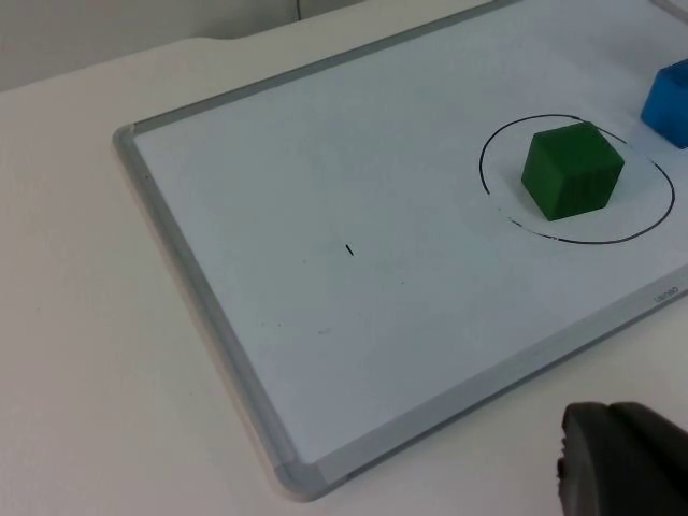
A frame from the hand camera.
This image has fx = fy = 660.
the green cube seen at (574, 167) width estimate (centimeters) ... 7
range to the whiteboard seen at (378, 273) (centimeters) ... 49
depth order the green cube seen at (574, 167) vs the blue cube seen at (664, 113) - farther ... blue cube
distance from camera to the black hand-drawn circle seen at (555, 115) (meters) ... 0.60
